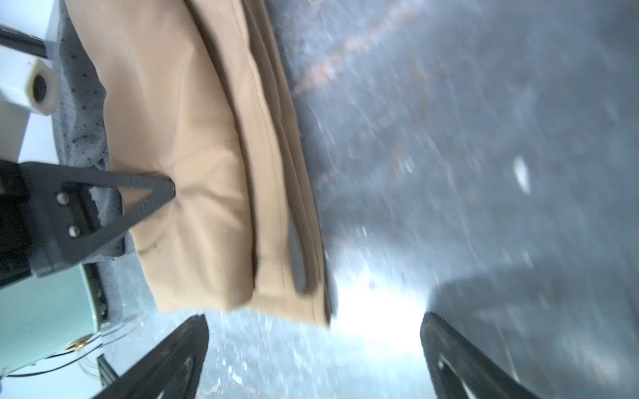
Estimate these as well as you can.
Input: I'd like the distance from the camera to point (191, 372).
Output: 8.4 centimetres
Input: Tell which is farther away: point (347, 267) or point (237, 332).
Output: point (237, 332)
Input: is point (330, 367) nearer to camera compared to point (530, 323)
(Y/N)
Output: N
Input: Check whether the distance from the camera to point (346, 164) is below 5 centimetres. (Y/N)
Output: N
Input: Measure point (237, 332) to point (347, 267), straight line.
Output: 12.9 centimetres
